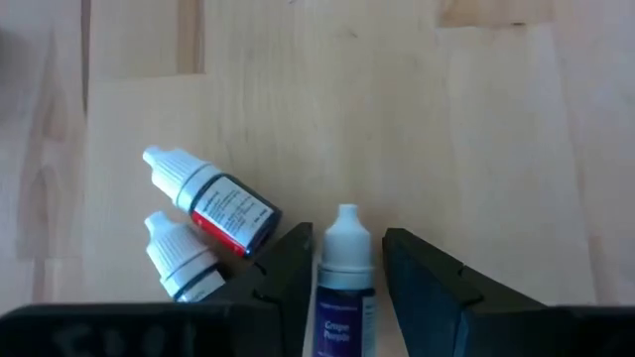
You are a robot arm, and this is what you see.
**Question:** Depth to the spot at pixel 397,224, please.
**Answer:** 11 cm.

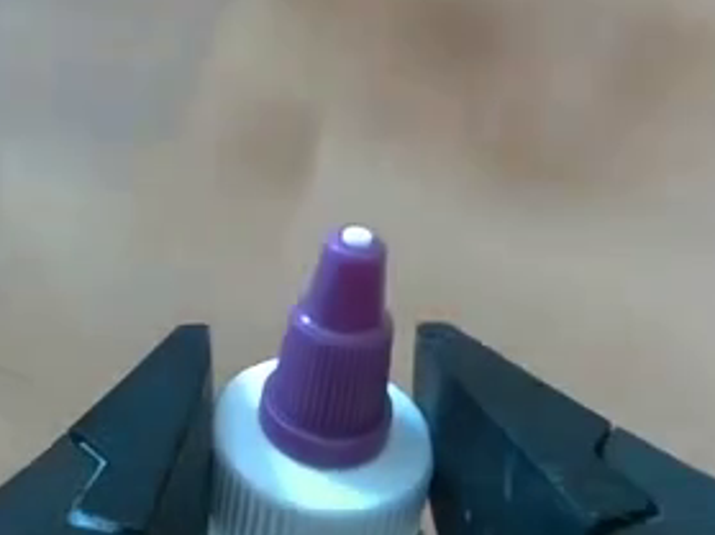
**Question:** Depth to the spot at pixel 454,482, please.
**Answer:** 9 cm.

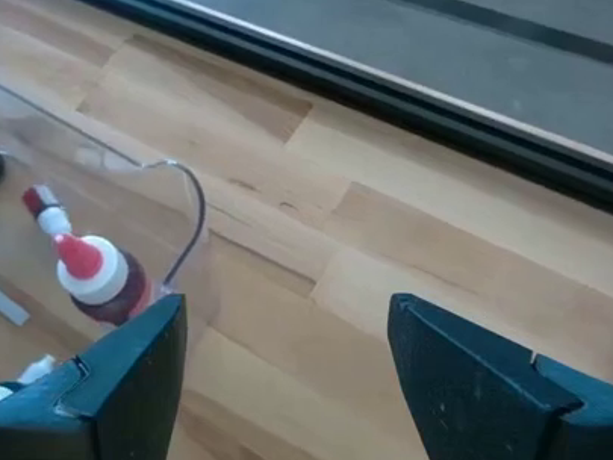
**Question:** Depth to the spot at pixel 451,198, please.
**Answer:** 33 cm.

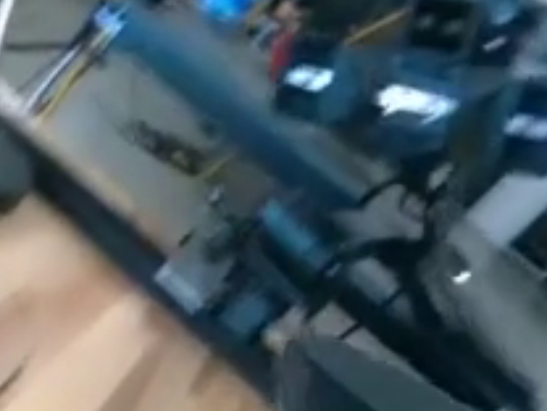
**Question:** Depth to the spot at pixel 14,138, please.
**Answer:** 80 cm.

